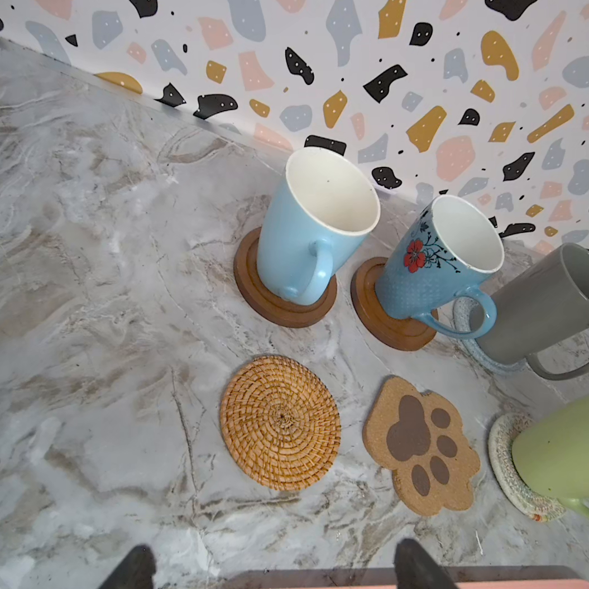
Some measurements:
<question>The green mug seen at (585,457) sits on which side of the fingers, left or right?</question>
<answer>Right.</answer>
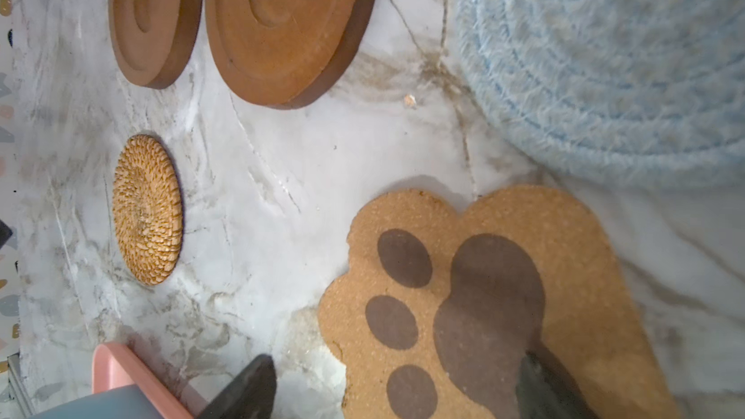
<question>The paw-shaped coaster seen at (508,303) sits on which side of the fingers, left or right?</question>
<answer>Right.</answer>
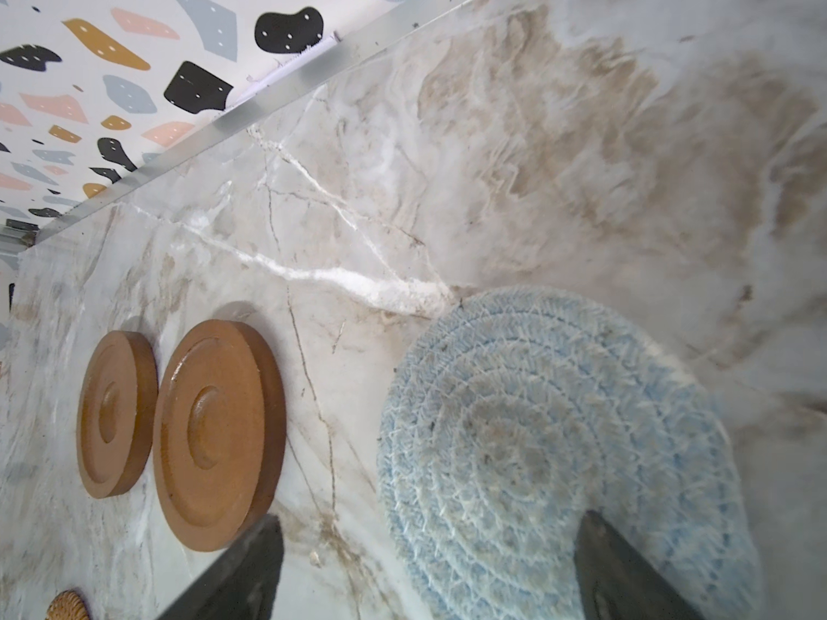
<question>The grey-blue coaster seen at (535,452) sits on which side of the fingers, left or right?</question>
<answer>Right.</answer>
